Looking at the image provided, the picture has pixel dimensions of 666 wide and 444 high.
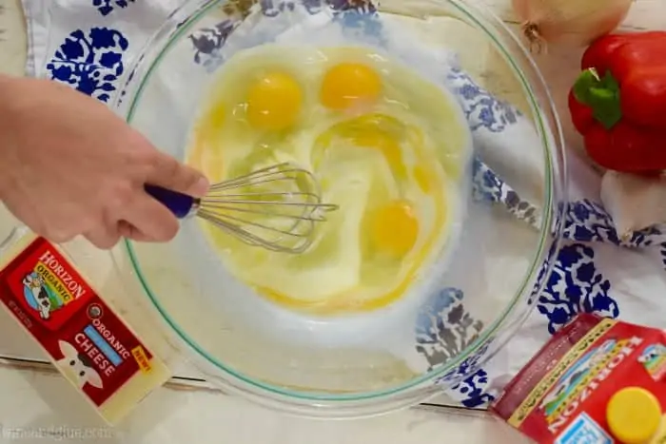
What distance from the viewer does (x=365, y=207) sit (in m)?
0.95

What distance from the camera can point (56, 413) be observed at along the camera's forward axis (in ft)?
2.90

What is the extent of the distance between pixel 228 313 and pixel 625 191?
1.34 feet

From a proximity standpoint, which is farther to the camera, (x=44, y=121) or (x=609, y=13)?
(x=609, y=13)

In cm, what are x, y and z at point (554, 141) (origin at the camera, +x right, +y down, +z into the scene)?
(21, -8, 88)

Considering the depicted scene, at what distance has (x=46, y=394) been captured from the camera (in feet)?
2.90

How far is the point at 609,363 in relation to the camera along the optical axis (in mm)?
823

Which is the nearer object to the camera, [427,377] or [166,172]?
[166,172]

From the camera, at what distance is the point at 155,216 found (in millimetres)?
624

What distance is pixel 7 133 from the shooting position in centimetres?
59

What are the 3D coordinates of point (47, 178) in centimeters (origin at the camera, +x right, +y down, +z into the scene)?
(-19, -3, 59)

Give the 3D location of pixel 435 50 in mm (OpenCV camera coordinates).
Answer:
(105, -176, 936)

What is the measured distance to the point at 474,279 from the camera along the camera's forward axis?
90 cm

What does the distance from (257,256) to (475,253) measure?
219mm

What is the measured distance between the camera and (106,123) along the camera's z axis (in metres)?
0.59

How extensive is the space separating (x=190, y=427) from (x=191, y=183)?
341mm

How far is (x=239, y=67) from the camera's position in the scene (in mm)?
928

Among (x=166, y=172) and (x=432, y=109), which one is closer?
(x=166, y=172)

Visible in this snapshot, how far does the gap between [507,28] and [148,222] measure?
1.54 feet

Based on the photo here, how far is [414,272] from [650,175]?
0.25m

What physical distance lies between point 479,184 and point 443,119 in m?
0.08
